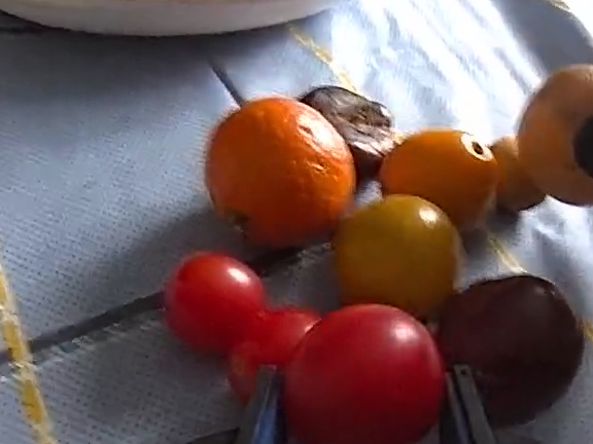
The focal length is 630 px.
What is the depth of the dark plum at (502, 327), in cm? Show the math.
Actual span ≈ 3.7 cm
Opposite edges: (470, 285), (558, 400)
Span in pixels = sqrt((558 - 470)^2 + (400 - 285)^2) = 145 px
Distance from the camera = focal length * actual span / span in pixels = 630 * 3.7 / 145 = 16.1 cm
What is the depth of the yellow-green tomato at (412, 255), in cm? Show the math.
Actual span ≈ 3.7 cm
Opposite edges: (332, 241), (462, 265)
Span in pixels = sqrt((462 - 332)^2 + (265 - 241)^2) = 132 px
Distance from the camera = focal length * actual span / span in pixels = 630 * 3.7 / 132 = 17.7 cm
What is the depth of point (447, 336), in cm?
15.5
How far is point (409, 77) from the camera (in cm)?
28.3
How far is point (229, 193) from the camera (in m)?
0.18
